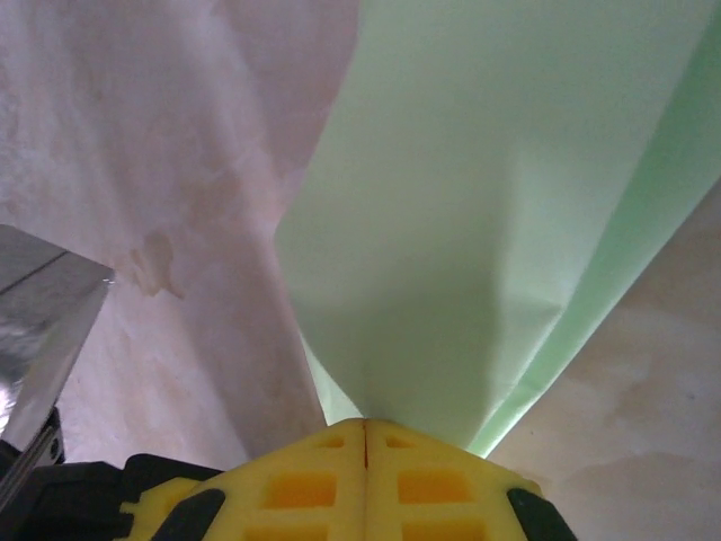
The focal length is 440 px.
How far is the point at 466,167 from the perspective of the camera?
0.07 m

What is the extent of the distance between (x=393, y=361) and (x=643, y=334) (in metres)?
0.04

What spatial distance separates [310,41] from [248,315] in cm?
8.0

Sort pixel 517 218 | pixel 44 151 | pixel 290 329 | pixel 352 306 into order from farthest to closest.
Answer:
pixel 44 151
pixel 290 329
pixel 352 306
pixel 517 218

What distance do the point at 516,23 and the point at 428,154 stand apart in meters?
0.02

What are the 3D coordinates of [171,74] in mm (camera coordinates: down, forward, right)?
(-66, 146, -63)

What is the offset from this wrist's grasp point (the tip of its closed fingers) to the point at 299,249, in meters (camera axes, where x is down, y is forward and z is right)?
(-0.041, 0.010, -0.015)

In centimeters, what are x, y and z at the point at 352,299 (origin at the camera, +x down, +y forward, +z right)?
(0.5, 9.0, -0.2)

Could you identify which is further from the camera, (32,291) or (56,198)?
(56,198)

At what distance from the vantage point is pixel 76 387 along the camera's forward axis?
0.946 feet

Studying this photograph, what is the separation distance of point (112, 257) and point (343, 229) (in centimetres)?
16.2

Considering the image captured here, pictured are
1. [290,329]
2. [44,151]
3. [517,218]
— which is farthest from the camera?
[44,151]

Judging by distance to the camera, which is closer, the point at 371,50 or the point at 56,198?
the point at 371,50

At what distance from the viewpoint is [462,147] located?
74mm

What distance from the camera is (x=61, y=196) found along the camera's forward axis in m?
0.24

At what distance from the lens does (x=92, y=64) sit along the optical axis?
0.19m

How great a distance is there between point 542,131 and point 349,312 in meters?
0.05

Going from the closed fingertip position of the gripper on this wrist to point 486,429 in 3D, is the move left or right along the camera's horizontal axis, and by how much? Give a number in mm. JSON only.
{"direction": "right", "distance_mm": 23}

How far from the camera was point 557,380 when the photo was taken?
0.259ft

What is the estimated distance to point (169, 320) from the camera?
178mm

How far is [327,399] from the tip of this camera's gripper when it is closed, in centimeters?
1.7

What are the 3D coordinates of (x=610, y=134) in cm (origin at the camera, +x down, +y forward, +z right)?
(-1.9, 6.1, 3.4)

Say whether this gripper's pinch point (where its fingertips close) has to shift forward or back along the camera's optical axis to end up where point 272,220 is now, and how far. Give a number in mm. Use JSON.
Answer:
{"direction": "forward", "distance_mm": 31}

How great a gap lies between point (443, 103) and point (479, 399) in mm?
52

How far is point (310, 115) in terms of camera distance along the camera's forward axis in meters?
0.11

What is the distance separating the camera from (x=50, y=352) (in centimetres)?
7.9

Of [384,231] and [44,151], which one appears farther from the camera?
[44,151]
